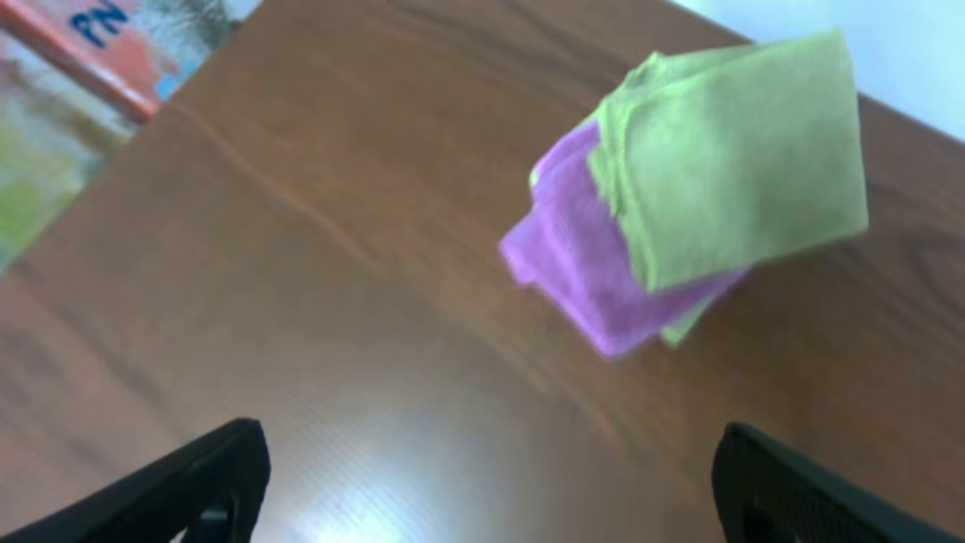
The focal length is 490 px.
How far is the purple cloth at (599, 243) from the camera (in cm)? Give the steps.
True span ≈ 12.3 cm
Endpoints: (537, 183), (676, 319)
Span in the image = √((676 − 537)² + (319 − 183)²) = 194 px
Distance = focal length × true span ÷ span in the image = 490 × 12.3 ÷ 194 = 31.1 cm
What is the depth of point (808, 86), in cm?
27.1
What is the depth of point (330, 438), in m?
0.37
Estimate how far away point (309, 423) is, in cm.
37.0
